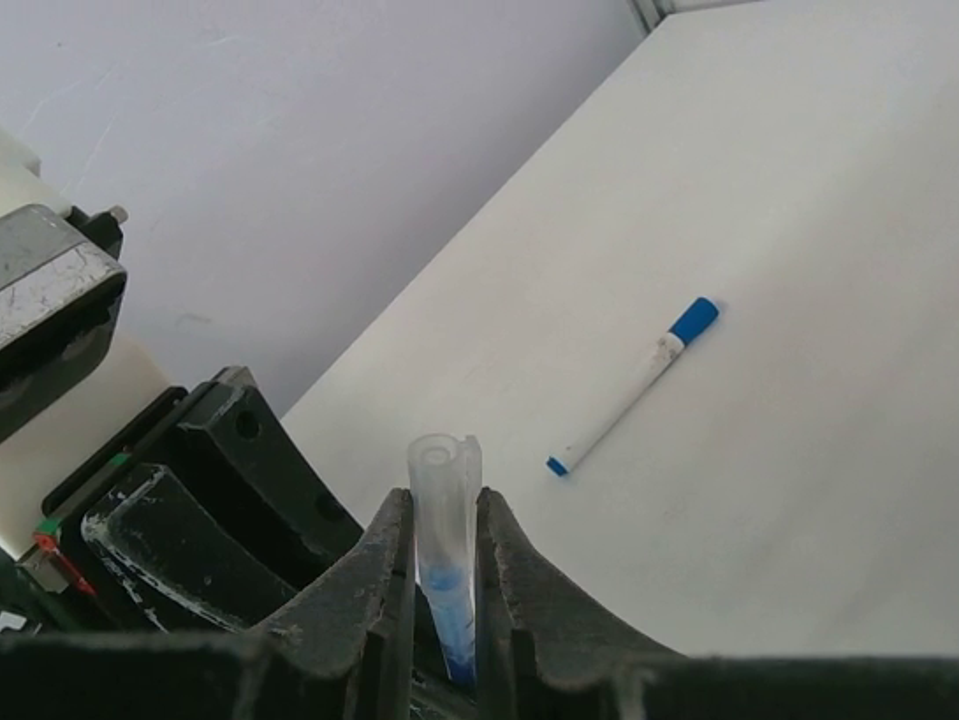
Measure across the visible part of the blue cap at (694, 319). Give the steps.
Actual span ≈ 3.0 cm
Edges: (678, 336), (712, 303)
Span in pixels = √((712 − 678)² + (336 − 303)²) = 47 px
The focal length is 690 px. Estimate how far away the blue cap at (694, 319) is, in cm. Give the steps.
Distance from the camera = focal length × actual span / span in pixels = 690 × 3.0 / 47 = 44.0 cm
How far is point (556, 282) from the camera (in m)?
0.559
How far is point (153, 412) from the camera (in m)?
0.184
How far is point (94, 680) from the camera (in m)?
0.034
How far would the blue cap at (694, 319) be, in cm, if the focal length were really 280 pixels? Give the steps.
Distance from the camera = focal length × actual span / span in pixels = 280 × 3.0 / 47 = 17.9 cm
